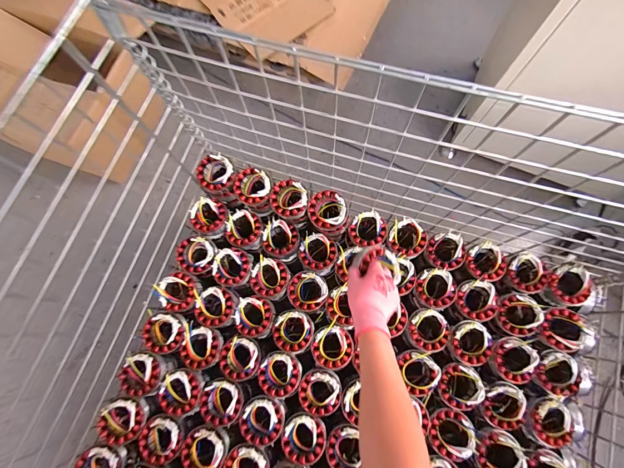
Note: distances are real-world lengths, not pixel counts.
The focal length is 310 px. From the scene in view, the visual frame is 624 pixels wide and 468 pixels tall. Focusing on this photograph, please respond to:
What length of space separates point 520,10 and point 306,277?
3.460ft

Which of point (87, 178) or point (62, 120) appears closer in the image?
point (62, 120)

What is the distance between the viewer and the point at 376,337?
0.418 m

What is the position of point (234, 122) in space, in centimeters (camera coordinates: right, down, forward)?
(-13.5, -19.6, 54.6)

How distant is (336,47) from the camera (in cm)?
105.1

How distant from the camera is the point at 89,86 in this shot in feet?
1.309

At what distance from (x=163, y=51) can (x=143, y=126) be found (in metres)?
0.130

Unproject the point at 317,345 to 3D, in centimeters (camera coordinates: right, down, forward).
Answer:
(1.1, 23.5, 65.2)

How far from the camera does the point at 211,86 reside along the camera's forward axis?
18.35 inches

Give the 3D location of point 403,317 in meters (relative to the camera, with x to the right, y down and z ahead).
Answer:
(0.195, 0.178, 0.665)

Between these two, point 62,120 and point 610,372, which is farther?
point 610,372

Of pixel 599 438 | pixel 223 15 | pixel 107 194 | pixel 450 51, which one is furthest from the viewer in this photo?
pixel 450 51

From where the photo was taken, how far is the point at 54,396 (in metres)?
0.498

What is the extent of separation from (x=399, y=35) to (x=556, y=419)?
1.426 m

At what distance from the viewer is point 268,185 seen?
2.270 feet

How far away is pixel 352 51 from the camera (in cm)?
106.0

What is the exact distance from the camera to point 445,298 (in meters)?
0.666

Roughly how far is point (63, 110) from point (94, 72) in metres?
0.066

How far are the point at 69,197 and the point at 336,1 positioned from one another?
1.078 m

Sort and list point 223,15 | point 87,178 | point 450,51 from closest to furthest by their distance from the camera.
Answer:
point 87,178 → point 223,15 → point 450,51

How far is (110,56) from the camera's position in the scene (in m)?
0.412

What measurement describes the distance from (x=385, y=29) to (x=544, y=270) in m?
1.179

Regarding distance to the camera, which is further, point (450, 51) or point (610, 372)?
point (450, 51)
